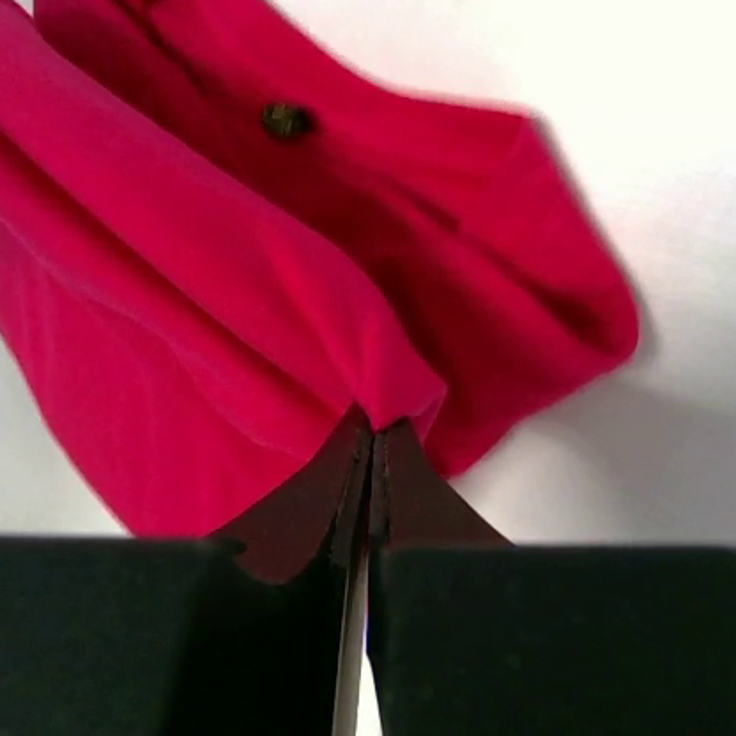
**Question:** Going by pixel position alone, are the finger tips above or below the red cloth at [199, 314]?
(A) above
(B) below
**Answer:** B

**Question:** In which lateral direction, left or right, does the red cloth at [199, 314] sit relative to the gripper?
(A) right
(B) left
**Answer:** B

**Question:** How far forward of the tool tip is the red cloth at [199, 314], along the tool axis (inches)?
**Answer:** 1.1 inches

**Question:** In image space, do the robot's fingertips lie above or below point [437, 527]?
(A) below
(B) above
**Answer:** B

